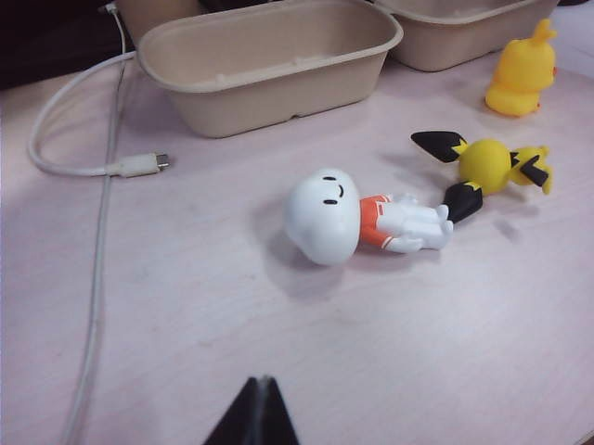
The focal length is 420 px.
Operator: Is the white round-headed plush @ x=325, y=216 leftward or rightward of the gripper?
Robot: right
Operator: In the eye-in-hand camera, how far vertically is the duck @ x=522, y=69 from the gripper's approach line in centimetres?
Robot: 3.1 cm up
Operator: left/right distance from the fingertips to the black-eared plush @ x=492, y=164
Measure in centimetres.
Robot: 11.2 cm to the right
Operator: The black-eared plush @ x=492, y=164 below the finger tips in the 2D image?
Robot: no
